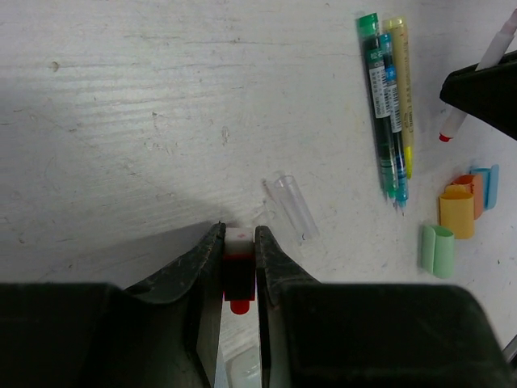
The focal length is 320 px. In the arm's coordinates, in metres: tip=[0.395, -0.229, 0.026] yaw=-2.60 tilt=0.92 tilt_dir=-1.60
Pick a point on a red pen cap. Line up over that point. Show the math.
Red pen cap: at (238, 267)
Going straight down, the gripper lands at: (231, 228)
Offset right in the image ≈ -0.013 m (as if seen from straight overhead; perspective puts the point's pixel right of the landing spot)
Offset up in the image ≈ -0.008 m
Image right, in the arm's axes = (cos(yaw), sin(yaw)) = (cos(-2.60), sin(-2.60)) = (-0.857, -0.516)
Image up, in the arm's axes = (-sin(yaw), cos(yaw)) = (0.516, -0.857)
Move = offset right * image right + offset up * image up = -0.013 * (-0.857, -0.516) + (-0.008) * (0.516, -0.857) = (0.007, 0.014) m
Target = tip + move = (0.395, -0.229) + (0.007, 0.014) = (0.402, -0.215) m
Length of the move = sqrt(0.007^2 + 0.014^2) = 0.016 m
Already lined up (within 0.02 m)? 0.016 < 0.02, so yes
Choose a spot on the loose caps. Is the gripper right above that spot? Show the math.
Loose caps: at (456, 214)
Going straight down, the gripper lands at: (231, 228)
Offset right in the image ≈ 0.204 m
Offset up in the image ≈ -0.014 m (as if seen from straight overhead; perspective puts the point's pixel above the landing spot)
Image right, in the arm's axes = (cos(yaw), sin(yaw)) = (cos(-2.60), sin(-2.60)) = (-0.857, -0.516)
Image up, in the arm's axes = (-sin(yaw), cos(yaw)) = (0.516, -0.857)
Move = offset right * image right + offset up * image up = 0.204 * (-0.857, -0.516) + (-0.014) * (0.516, -0.857) = (-0.182, -0.093) m
Target = tip + move = (0.395, -0.229) + (-0.182, -0.093) = (0.213, -0.322) m
Length of the move = sqrt((-0.182)^2 + (-0.093)^2) = 0.204 m
Lined up (within 0.02 m)? 0.204 >= 0.02, so no
